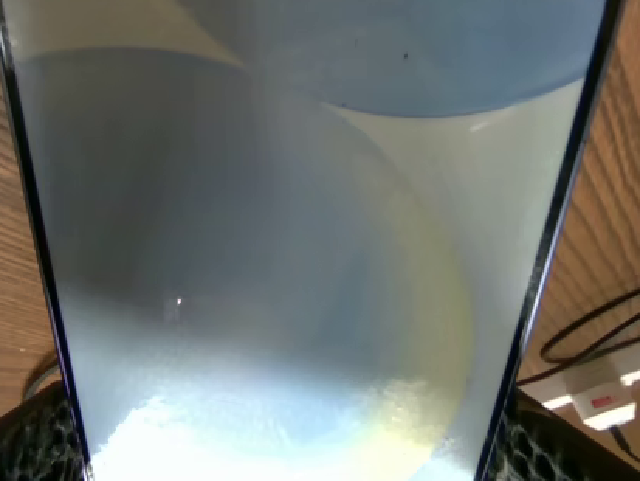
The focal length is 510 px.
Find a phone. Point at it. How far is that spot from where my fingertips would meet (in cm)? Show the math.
Where the fingertips would meet: pixel (288, 410), depth ≈ 9.5 cm
Phone: pixel (301, 114), depth ≈ 6.6 cm
Ahead = object depth - fingertip depth = 6.6 - 9.5 = -2.9 cm
Right of the fingertips ≈ 0.2 cm
Down from the fingertips ≈ -4.9 cm
Total distance = √(ahead² + right² + down²) = √((-2.9)² + 0.2² + (-4.9)²) = 5.7 cm
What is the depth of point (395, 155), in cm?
6.7
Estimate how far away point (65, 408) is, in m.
0.084
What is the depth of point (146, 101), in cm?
6.7
